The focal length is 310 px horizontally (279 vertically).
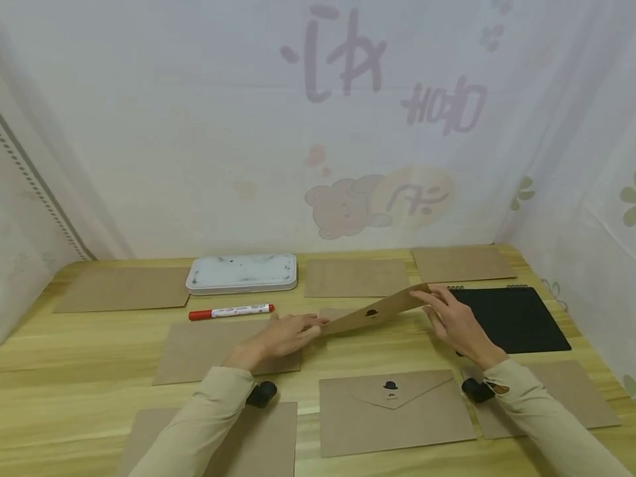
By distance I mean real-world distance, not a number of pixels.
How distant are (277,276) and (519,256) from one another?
0.571 m

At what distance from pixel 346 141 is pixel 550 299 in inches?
21.88

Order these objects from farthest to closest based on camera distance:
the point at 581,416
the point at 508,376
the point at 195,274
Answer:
the point at 195,274, the point at 581,416, the point at 508,376

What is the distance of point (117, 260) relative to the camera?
69.2 cm

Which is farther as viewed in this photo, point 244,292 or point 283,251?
point 283,251

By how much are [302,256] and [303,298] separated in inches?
4.58

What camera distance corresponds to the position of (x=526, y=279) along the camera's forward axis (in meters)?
0.643

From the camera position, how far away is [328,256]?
69.5 cm

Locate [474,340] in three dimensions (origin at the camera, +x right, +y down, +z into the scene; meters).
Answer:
(0.232, 0.167, 0.431)

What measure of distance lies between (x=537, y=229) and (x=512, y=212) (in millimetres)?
67

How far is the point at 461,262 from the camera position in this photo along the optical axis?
685mm

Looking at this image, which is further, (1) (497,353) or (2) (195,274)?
(2) (195,274)

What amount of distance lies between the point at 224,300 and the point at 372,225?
342 millimetres

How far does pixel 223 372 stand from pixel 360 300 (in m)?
0.296

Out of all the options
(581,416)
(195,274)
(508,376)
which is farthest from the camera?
(195,274)

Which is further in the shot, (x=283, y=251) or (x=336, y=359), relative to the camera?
(x=283, y=251)

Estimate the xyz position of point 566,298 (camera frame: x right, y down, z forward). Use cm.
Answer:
(50.5, 13.7, 56.9)

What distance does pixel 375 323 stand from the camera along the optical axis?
52.9 cm

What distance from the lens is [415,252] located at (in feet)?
2.344

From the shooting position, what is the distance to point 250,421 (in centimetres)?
45.7

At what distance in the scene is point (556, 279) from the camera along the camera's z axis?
1.945ft

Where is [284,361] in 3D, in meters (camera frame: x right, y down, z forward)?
(-0.053, 0.223, 0.514)

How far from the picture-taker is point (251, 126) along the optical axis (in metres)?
0.482
